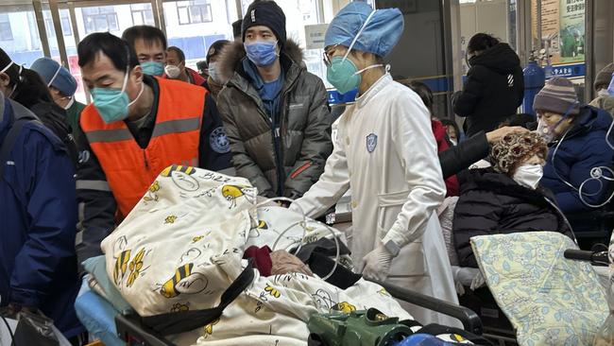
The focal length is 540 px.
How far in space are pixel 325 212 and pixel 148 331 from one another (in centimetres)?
106

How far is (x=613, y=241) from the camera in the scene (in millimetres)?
1649

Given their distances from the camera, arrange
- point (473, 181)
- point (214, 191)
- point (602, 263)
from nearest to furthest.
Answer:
point (214, 191), point (602, 263), point (473, 181)

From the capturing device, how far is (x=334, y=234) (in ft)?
5.82

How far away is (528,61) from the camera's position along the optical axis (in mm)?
7512

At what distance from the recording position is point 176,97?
212 centimetres

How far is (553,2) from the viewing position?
746cm

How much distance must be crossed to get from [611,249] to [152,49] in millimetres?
2339

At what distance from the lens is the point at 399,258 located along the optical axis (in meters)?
2.06

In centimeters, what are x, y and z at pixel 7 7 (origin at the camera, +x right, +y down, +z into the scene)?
(-353, -195, 636)

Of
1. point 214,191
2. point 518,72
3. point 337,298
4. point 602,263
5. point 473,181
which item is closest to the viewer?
point 337,298

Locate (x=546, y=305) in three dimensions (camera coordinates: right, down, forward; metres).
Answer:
(0.94, 0.52, 2.13)

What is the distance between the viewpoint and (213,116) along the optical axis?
2197mm

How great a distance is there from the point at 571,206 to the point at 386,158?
5.08 feet

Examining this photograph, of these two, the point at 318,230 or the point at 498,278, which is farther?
the point at 498,278

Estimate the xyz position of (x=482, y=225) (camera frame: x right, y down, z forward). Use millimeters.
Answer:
(834, 249, 2572)

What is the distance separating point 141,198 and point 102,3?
5.15 m

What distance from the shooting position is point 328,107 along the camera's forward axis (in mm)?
2738

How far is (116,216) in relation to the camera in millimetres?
2135

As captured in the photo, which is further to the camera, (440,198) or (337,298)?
(440,198)

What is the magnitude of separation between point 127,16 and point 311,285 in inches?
236

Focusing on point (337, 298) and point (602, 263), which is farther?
point (602, 263)

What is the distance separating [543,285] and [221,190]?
139 centimetres
